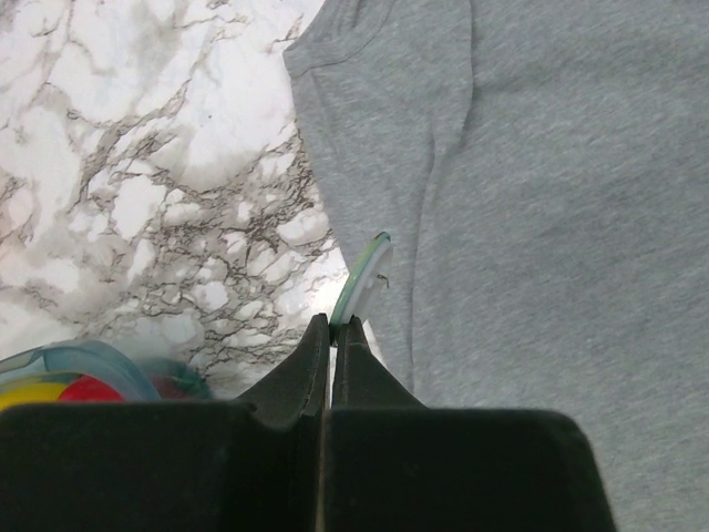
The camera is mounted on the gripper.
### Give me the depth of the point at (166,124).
12.9 in.

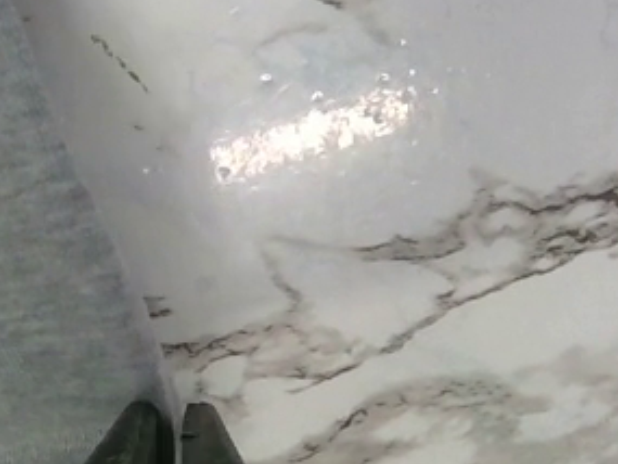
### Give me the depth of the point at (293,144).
6.4 in.

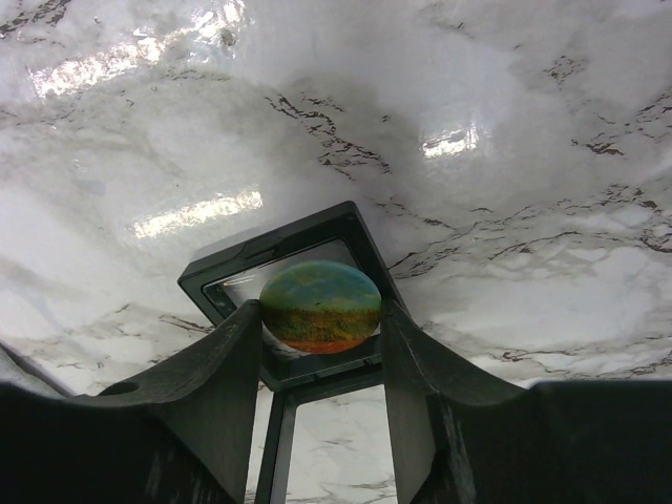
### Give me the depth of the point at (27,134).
5.0 in.

